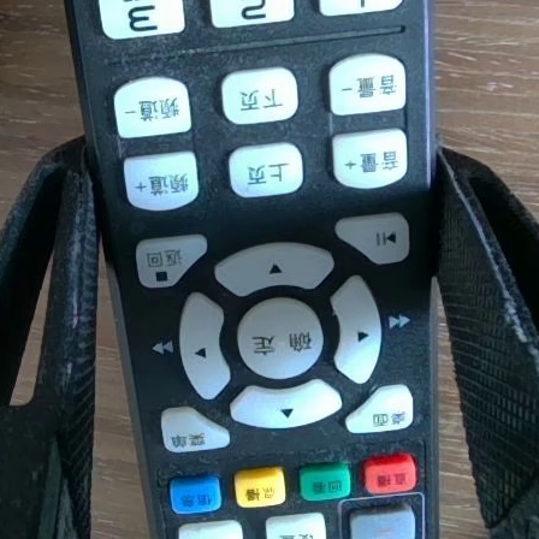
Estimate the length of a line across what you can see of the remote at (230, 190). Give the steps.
Real span ≈ 5.3 cm
Endpoints: (99, 194), (429, 185)
Span in the image = sqrt((429 - 99)^2 + (194 - 185)^2) = 330 px
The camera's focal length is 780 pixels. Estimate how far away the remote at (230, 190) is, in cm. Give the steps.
Depth = focal length * real span / span in the image = 780 * 5.3 / 330 = 12.5 cm
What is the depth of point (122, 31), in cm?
11.7
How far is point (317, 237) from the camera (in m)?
0.13
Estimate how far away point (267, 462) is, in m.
0.14
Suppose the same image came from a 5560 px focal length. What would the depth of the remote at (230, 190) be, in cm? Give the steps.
Depth = focal length * real span / span in the image = 5560 * 5.3 / 330 = 89.3 cm
